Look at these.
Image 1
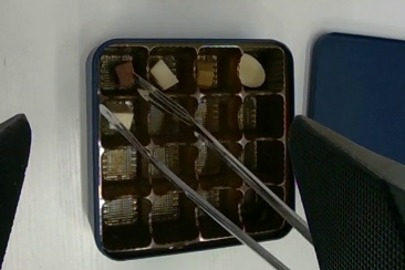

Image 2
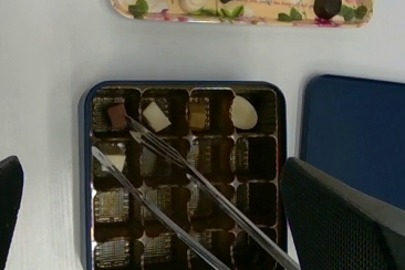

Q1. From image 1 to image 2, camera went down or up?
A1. Up.

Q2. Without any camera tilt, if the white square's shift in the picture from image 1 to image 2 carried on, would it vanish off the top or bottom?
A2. Bottom.

